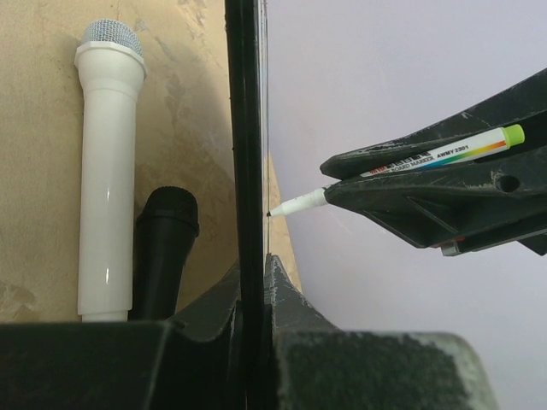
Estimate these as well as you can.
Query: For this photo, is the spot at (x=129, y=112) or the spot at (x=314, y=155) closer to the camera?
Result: spot at (x=129, y=112)
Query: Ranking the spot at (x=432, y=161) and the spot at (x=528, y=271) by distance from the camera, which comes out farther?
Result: spot at (x=528, y=271)
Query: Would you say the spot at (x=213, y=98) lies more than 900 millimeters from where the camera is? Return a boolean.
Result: false
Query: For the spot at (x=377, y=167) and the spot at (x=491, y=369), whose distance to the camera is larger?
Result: spot at (x=491, y=369)
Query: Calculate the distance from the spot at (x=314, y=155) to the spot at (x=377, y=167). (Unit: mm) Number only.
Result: 503
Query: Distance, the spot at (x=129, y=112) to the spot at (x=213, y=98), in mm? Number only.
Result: 239
